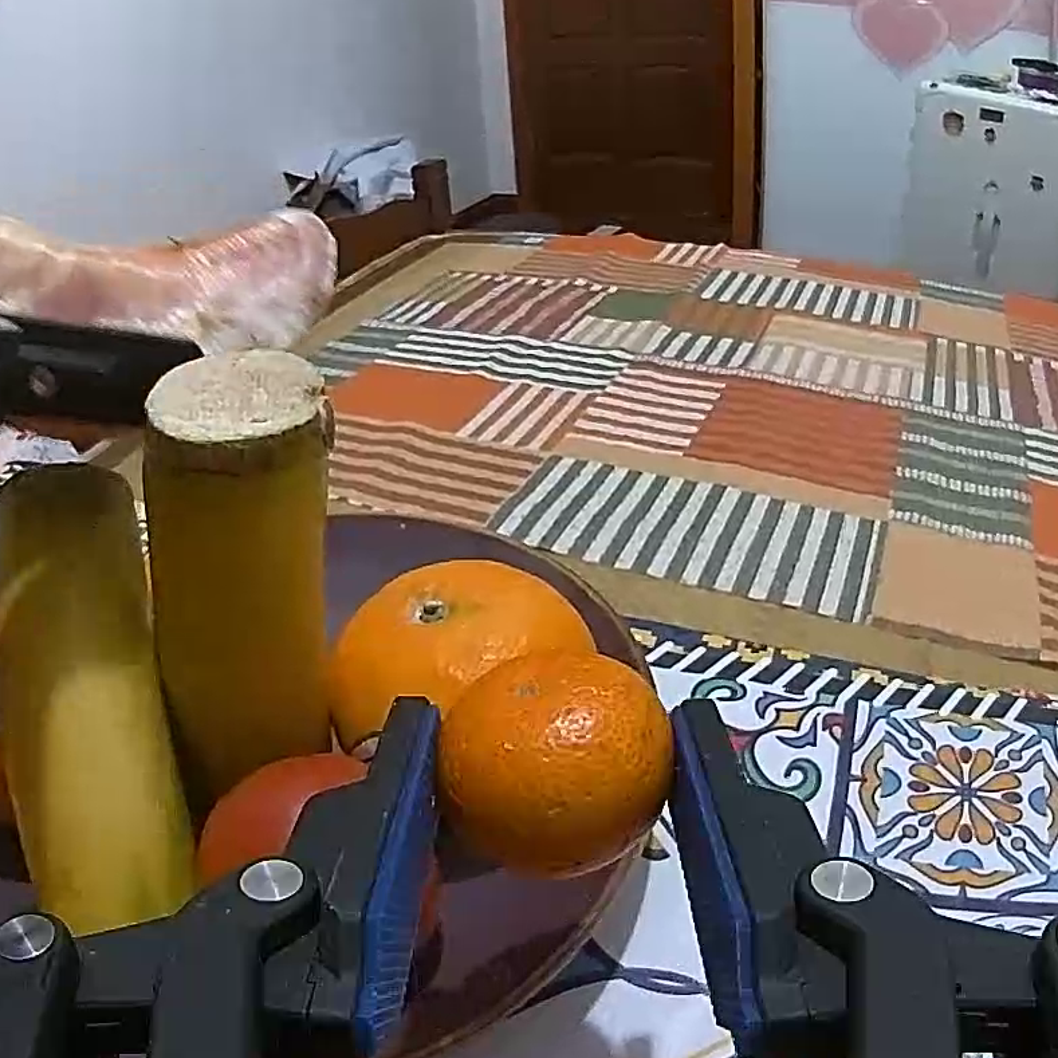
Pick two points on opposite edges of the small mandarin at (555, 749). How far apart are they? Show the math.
Physical span ≈ 3.1 cm
Opposite edges: (555, 652), (555, 876)
Apparent span = 876 − 652 = 224 px
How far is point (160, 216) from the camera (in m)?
1.494
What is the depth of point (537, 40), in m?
2.422
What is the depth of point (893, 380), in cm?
80.9
